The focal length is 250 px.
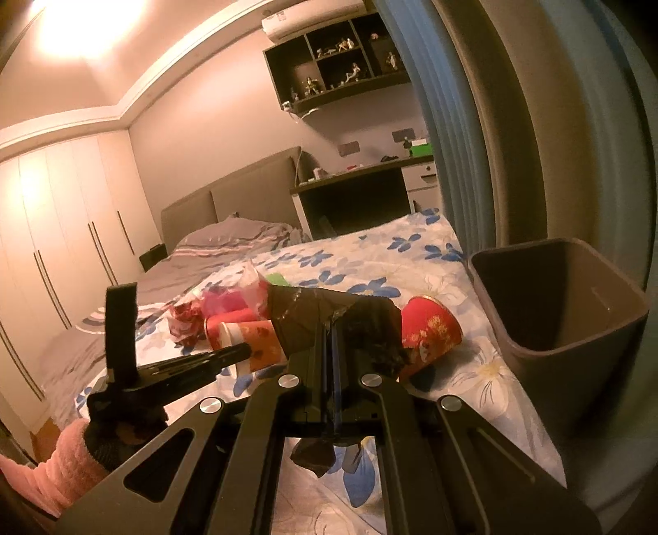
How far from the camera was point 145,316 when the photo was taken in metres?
0.981

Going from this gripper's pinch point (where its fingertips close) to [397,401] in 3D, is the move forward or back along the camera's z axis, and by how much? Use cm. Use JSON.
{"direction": "back", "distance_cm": 6.1}

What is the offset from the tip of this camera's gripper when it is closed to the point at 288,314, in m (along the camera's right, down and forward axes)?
(-0.024, -0.010, 0.015)

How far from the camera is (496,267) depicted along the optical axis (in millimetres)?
354

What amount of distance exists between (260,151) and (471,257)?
2.107m

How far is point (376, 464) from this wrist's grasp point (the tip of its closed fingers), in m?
0.142

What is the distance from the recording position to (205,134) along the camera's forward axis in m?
2.030

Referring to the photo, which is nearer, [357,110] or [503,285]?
[503,285]

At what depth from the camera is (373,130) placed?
1.770m

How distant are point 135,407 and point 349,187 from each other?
67.73 inches

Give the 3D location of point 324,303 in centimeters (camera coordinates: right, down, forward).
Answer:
(-0.2, 1.9, 14.0)

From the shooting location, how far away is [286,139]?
6.317 feet

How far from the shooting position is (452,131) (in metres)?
0.726

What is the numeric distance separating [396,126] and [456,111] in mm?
1310

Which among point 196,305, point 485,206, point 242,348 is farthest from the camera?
point 485,206

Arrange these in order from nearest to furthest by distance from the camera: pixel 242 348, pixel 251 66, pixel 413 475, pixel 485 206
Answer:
1. pixel 413 475
2. pixel 242 348
3. pixel 485 206
4. pixel 251 66

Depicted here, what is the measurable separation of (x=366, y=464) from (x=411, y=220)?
0.640 meters

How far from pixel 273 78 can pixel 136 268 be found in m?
2.453

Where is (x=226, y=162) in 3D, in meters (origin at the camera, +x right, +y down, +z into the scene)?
(-0.941, -0.998, 2.109)

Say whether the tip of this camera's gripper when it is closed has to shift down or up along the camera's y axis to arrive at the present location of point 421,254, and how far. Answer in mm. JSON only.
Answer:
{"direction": "up", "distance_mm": 67}

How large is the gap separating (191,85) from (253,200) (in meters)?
1.580

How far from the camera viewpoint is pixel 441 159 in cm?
111.9

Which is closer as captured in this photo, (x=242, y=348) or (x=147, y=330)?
(x=242, y=348)

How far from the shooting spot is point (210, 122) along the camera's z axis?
1967mm

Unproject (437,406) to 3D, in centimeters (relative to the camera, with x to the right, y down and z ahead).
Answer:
(3.5, 4.3, 6.6)

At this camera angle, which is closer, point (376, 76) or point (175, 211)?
point (376, 76)

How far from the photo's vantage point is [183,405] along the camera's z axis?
0.286 meters
